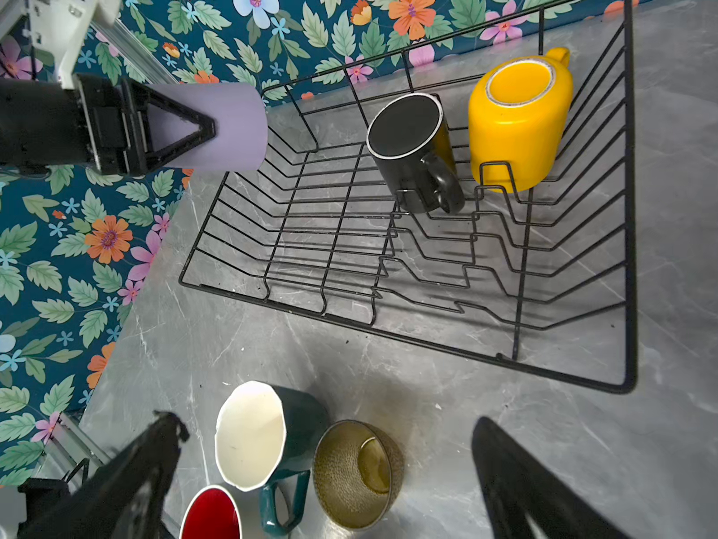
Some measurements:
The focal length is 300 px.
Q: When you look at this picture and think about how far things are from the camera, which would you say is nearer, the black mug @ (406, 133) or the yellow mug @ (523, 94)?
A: The yellow mug is nearer.
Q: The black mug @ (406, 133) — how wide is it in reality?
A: 3.0 inches
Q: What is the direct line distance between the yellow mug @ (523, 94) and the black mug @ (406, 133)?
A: Straight line: 3.9 inches.
